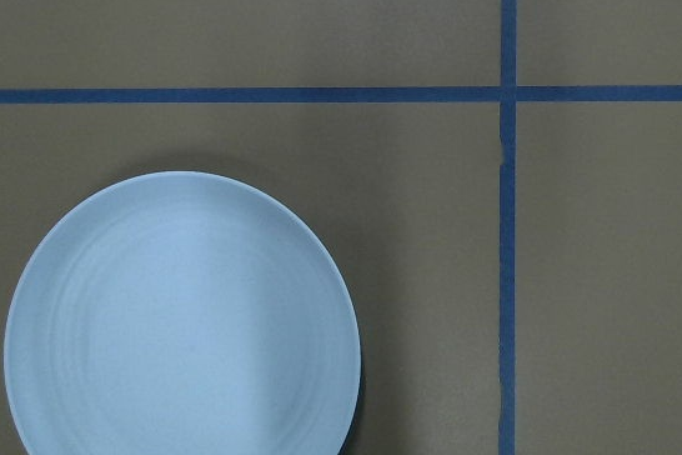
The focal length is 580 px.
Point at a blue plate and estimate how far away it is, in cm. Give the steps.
Pixel: (184, 320)
Edges: (8, 318), (355, 318)
Apparent size = 355 - 8 = 347 px
Actual size ≈ 22.6 cm
Depth = focal length · actual size / apparent size = 580 · 22.6 / 347 = 37.8 cm
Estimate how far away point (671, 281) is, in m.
0.361
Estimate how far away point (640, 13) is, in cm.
37.1
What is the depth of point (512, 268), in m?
0.369
